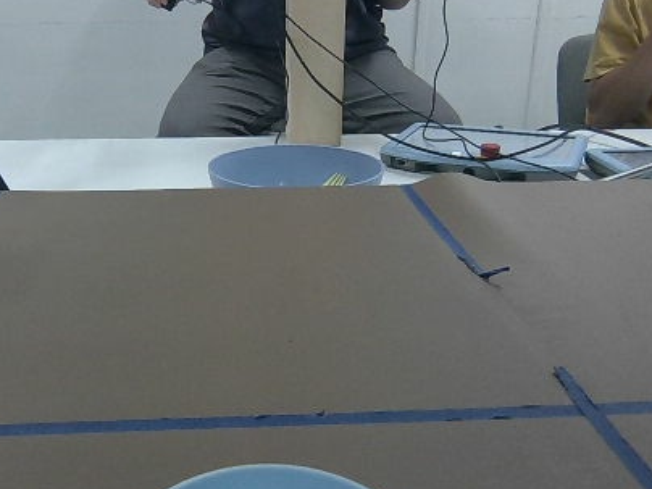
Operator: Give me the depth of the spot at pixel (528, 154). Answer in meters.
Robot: About 1.19 m.
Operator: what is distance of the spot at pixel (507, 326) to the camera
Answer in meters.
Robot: About 0.47 m.
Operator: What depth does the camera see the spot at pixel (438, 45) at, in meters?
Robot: About 2.64 m.
